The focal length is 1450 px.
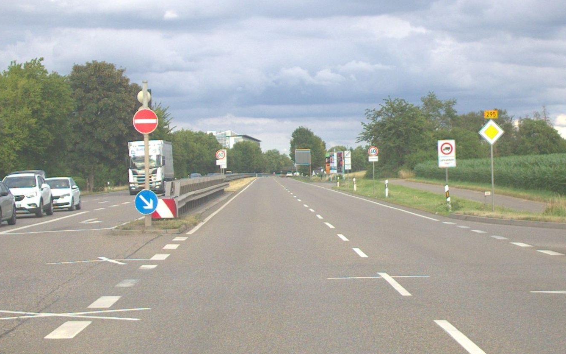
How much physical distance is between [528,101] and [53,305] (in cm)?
3048

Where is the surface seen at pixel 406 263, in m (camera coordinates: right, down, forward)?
(2.04, 1.42, 24.10)

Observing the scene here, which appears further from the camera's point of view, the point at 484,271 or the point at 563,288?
the point at 484,271

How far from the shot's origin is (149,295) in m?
17.8

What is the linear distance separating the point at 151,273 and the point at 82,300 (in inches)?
176

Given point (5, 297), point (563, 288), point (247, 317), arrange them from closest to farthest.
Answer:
point (247, 317), point (5, 297), point (563, 288)

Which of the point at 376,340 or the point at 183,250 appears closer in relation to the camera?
the point at 376,340

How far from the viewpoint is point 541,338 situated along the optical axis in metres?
13.3

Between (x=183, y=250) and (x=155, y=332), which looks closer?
(x=155, y=332)

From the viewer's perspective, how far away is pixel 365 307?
53.5 ft

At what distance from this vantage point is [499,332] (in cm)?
1371

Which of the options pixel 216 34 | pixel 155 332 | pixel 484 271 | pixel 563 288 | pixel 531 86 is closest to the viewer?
pixel 155 332

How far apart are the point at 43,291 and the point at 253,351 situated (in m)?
6.77

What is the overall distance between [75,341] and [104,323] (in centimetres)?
158

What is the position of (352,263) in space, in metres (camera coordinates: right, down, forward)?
(1.13, 1.41, 23.77)

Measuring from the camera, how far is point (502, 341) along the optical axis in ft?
42.7

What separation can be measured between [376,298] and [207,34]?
18.3 meters

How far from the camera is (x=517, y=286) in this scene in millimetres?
19204

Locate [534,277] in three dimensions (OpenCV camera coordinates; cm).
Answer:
(360, 143, 2084)

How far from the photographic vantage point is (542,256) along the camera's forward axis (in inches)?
1033

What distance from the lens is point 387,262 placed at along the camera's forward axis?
24.2 m

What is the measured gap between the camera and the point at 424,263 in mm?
24214

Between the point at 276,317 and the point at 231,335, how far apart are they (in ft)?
5.78
